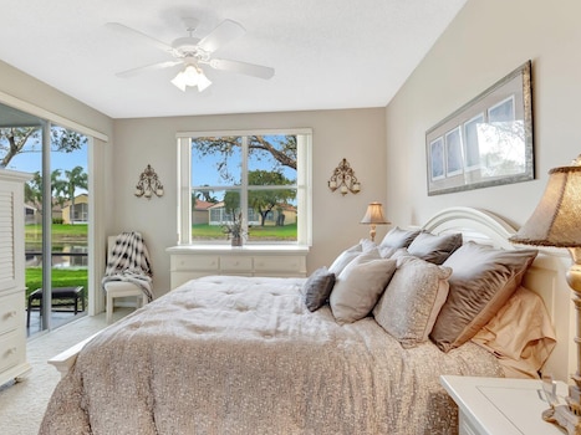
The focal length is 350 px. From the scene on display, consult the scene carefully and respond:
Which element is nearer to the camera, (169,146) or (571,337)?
(571,337)

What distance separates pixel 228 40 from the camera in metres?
2.00

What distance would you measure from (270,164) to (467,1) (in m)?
2.79

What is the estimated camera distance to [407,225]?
350cm

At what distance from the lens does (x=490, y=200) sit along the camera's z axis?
1958 mm

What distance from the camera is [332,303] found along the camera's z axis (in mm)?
1913

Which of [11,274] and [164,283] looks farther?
[164,283]

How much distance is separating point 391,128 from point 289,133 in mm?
1191

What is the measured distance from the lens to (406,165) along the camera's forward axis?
3.56 m

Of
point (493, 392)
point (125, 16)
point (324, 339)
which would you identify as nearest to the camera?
point (493, 392)

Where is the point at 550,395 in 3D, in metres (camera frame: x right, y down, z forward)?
(0.73, 0.50, 1.10)

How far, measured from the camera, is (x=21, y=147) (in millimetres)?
3050

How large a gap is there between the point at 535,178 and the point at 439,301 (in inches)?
26.3

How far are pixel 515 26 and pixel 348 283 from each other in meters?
1.45

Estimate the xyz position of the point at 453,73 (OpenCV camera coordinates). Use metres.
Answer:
(1.05, -0.94, 2.36)

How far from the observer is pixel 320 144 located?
434cm

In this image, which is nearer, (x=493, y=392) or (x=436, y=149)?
(x=493, y=392)

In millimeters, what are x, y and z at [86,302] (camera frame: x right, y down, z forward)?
(-2451, 1019, 4004)

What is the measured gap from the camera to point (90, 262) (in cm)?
398

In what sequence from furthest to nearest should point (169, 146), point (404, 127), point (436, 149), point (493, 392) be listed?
point (169, 146)
point (404, 127)
point (436, 149)
point (493, 392)

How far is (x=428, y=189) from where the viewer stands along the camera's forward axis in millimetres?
2907

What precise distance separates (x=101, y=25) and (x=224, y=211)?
2.70m

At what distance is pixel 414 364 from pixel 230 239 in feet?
10.9
